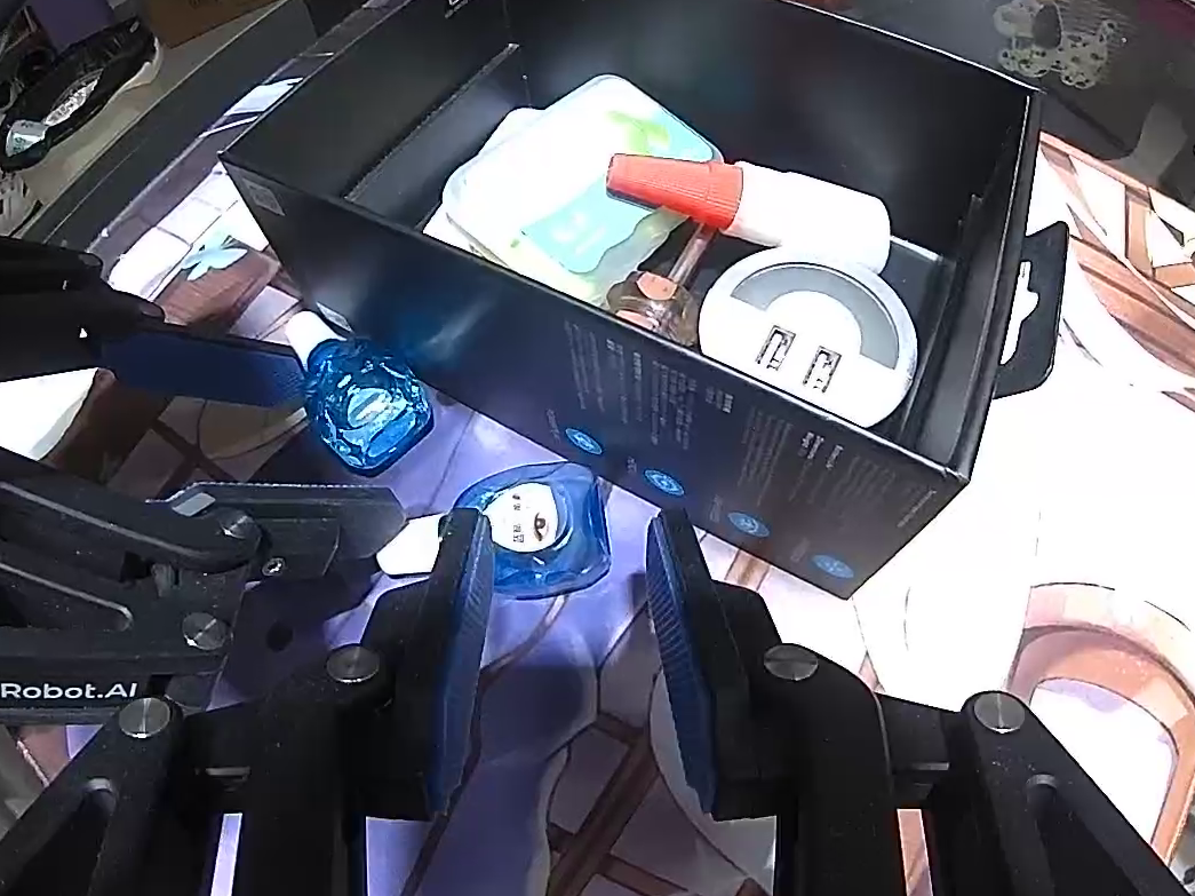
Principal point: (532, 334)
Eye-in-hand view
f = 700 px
Question: Report x, y, z in centimeters for the bottle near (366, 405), relative to the camera, with axes x right, y down, z forward.
Answer: (-5.3, 1.2, 18.1)

